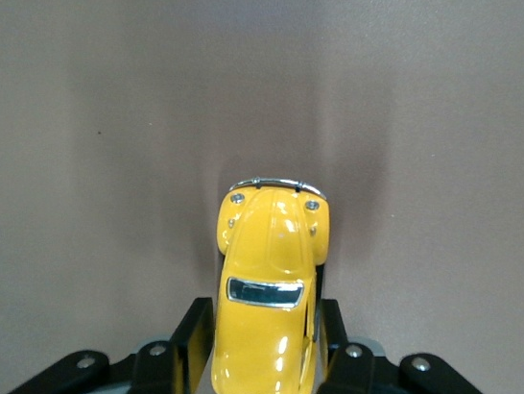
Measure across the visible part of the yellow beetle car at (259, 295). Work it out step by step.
Real size ≈ 3.8 cm
Edge pixels: (219, 294), (316, 298)
Size in the image = √((316 − 219)² + (298 − 294)²) = 97 px
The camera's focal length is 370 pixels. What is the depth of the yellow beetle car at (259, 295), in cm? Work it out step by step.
Depth = focal length × real size ÷ size in the image = 370 × 3.8 ÷ 97 = 14.5 cm
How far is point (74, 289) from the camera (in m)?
0.183
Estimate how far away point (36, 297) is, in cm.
18.4
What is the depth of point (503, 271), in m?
0.172
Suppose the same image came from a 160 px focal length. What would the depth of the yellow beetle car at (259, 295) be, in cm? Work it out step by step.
Depth = focal length × real size ÷ size in the image = 160 × 3.8 ÷ 97 = 6.3 cm
